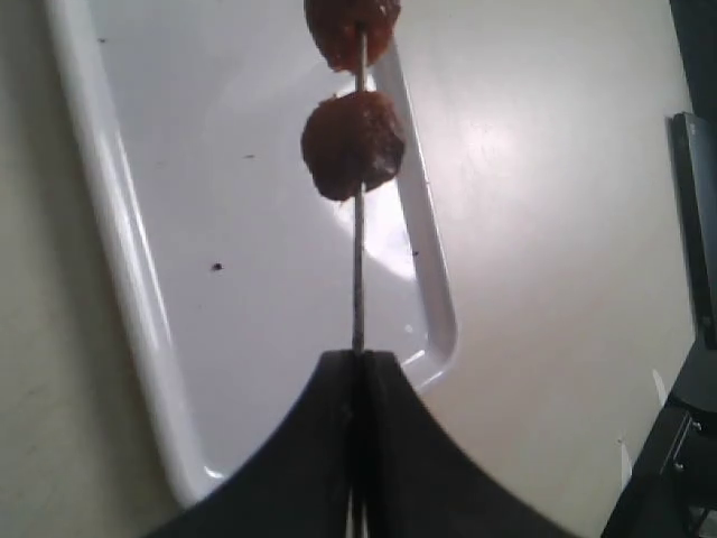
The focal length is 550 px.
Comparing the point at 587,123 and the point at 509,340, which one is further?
the point at 587,123

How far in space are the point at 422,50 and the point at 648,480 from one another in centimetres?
44.0

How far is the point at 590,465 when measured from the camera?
0.474 m

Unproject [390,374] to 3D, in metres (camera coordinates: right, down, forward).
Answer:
(0.006, 0.024, 0.103)

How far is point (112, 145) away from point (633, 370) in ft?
1.768

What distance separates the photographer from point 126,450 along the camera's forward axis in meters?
0.207

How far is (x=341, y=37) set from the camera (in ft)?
0.404

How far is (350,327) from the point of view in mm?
293

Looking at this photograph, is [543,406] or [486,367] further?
[543,406]

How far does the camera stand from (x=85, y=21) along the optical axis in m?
0.213

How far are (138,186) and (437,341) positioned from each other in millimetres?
201

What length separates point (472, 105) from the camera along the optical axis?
0.405 meters

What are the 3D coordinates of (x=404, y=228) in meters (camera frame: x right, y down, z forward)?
(0.030, -0.009, 0.334)

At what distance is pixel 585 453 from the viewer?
470 millimetres

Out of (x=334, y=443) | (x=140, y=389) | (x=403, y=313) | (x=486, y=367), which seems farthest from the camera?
(x=486, y=367)

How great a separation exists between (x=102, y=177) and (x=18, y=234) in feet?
0.111

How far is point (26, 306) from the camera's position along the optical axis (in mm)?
189

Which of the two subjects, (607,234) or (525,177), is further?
(607,234)

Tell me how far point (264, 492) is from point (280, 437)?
14 millimetres

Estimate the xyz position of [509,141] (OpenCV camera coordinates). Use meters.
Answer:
(0.121, -0.080, 0.438)

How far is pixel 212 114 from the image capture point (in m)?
0.247

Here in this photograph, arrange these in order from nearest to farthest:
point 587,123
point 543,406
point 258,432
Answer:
point 258,432 → point 543,406 → point 587,123

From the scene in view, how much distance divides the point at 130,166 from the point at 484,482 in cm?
19.1
